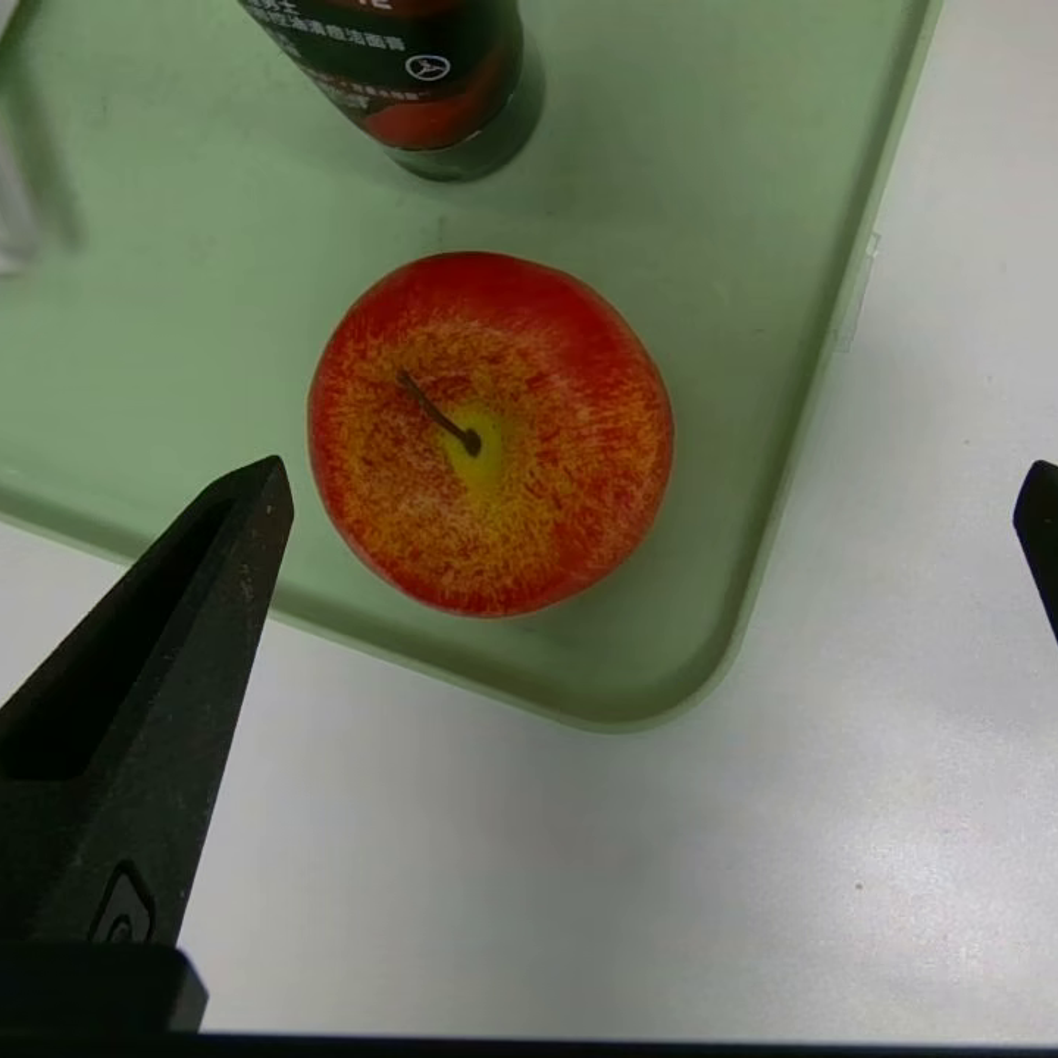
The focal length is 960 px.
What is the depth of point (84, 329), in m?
0.280
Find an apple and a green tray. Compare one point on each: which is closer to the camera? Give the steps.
Apple: at (491, 406), depth ≈ 18.9 cm
Green tray: at (60, 394), depth ≈ 28.2 cm
Comparison: 18.9 < 28.2
Closer: apple
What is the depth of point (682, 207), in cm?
24.5
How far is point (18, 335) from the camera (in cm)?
28.5
